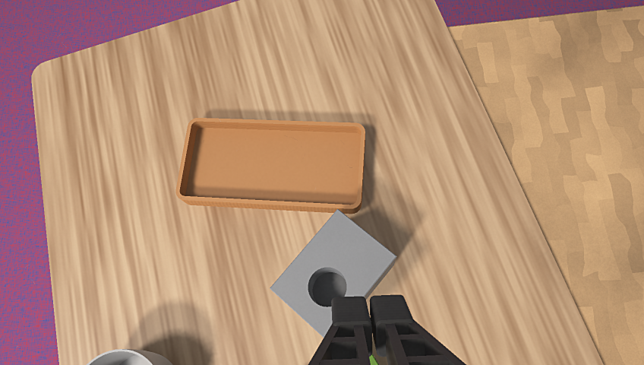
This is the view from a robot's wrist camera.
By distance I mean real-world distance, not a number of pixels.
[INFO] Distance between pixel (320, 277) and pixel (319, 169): 8 cm
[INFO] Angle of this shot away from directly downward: 19 degrees
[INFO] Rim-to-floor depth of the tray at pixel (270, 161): 1 cm
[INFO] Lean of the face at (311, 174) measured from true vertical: 90 degrees
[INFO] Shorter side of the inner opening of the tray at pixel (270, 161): 5 cm
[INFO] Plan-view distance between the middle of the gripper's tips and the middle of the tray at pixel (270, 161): 12 cm
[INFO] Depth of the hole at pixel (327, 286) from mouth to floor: 2 cm
